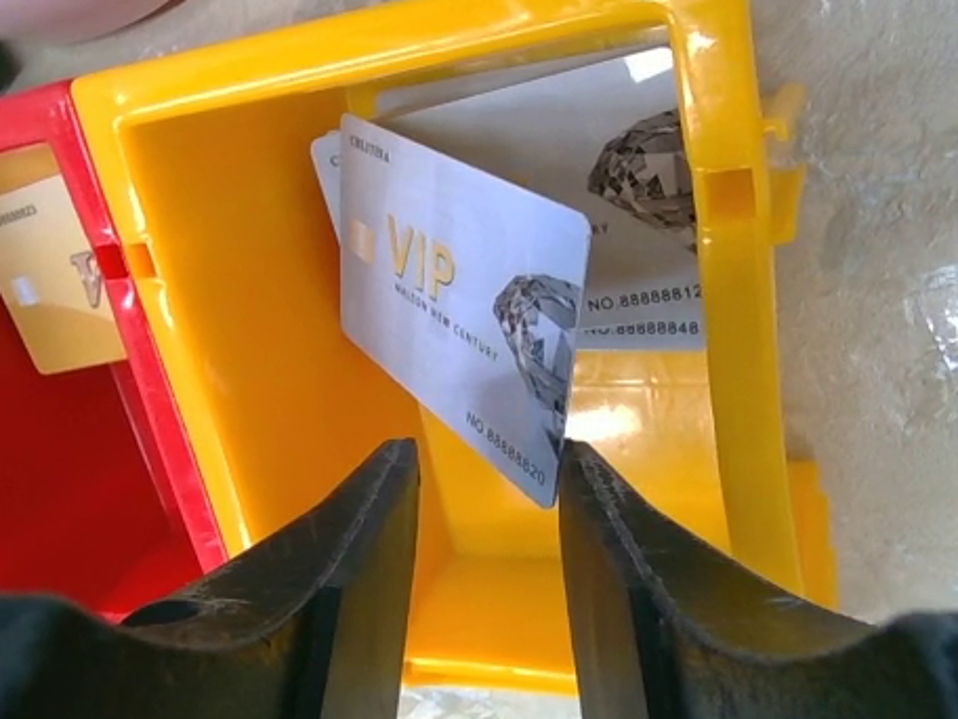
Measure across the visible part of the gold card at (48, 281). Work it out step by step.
True size ≈ 5.3 cm
Edge pixels: (11, 193), (85, 367)
Apparent size = √((85 - 11)² + (367 - 193)²) = 189 px
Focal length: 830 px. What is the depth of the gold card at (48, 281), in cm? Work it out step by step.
Depth = focal length · true size / apparent size = 830 · 5.3 / 189 = 23.3 cm
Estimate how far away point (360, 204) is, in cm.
18.1
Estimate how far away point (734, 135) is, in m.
0.112
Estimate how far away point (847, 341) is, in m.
0.194
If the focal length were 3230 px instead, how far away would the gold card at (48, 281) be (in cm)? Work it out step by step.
Depth = focal length · true size / apparent size = 3230 · 5.3 / 189 = 90.6 cm
